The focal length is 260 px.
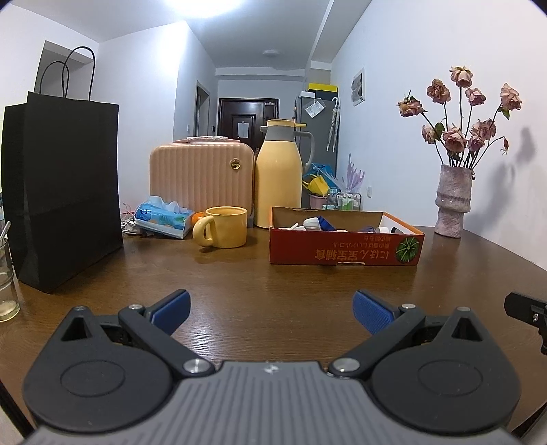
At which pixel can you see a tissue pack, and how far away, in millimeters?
(162, 221), 585 millimeters

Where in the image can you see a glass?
(7,277)

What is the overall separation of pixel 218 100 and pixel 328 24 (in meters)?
2.93

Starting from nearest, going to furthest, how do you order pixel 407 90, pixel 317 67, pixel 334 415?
pixel 334 415
pixel 407 90
pixel 317 67

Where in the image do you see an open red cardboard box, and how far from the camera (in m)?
(345,252), 0.480 m

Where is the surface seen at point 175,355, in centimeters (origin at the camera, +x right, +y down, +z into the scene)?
(-2.7, 3.6, 6.2)

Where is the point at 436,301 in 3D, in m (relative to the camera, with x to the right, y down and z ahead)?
(0.270, 0.119, 0.345)

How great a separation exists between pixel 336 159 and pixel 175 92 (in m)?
2.17

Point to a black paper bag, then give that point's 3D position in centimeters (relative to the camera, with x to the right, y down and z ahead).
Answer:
[62,185], at (-35.5, -7.3, 31.8)

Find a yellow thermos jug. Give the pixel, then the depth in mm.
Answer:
(279, 181), 698 mm

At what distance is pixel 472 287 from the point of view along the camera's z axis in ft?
1.25

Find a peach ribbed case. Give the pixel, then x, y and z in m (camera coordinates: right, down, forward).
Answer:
(202,178), at (-0.195, -0.139, 0.681)

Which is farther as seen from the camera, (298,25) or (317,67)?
(317,67)

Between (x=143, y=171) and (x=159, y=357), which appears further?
(x=143, y=171)

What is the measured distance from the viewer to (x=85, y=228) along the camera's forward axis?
393mm

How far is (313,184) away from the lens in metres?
2.92

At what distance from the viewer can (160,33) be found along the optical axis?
2263 millimetres

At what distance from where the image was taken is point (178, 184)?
0.68 metres

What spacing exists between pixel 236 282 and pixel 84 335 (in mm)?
340

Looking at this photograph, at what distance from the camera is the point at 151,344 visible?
0.215ft

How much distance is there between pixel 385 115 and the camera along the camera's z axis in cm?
169.3

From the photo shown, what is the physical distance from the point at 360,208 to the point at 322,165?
0.86 metres

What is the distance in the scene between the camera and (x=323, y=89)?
3.05 m
